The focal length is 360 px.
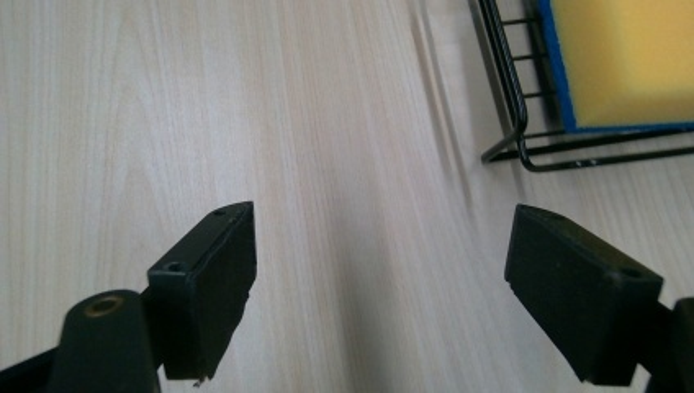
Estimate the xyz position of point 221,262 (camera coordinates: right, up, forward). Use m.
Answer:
(-0.026, -0.014, 0.075)

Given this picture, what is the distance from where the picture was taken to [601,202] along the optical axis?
180 mm

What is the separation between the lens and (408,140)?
180 mm

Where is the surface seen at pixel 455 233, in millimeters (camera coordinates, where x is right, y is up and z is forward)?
(53, -18, 173)

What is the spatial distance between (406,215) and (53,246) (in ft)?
0.54

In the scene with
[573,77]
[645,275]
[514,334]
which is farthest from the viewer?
[514,334]

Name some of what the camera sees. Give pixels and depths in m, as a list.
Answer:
- sponge [621, 66]: 0.122 m

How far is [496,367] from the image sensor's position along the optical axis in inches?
6.42

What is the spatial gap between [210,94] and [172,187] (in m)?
0.05

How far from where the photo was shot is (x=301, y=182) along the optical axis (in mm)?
174

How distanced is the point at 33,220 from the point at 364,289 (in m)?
0.16

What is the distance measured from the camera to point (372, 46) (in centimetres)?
18.9

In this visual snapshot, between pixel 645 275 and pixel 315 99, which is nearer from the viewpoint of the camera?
pixel 645 275

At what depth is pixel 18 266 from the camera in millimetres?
160

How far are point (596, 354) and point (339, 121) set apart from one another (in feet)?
0.46

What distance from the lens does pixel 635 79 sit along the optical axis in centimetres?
12.0

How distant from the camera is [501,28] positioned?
14.5 cm

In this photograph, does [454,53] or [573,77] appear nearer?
[573,77]
